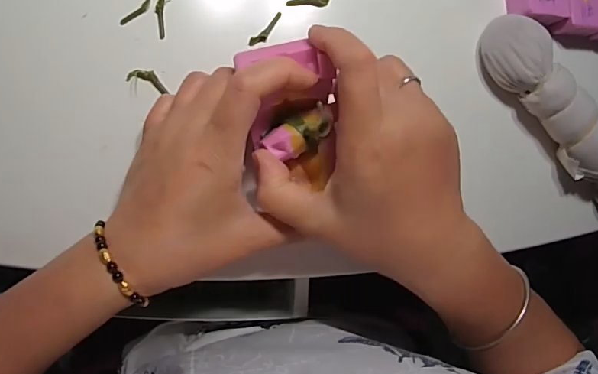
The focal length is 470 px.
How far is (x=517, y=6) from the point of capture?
326 mm

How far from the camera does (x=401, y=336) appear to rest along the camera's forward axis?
1.450 ft

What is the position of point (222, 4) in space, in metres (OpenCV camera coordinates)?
(-0.126, -0.304, 0.736)

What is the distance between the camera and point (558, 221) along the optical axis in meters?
1.000

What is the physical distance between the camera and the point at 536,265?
1.061m

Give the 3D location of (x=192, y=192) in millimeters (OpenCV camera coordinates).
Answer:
(-53, 3, 234)

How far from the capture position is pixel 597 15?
330mm

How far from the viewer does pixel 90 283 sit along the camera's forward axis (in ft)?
0.743

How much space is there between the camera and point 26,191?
28.9 cm

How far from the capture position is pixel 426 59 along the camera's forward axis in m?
1.036

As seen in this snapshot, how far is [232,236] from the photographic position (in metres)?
0.249
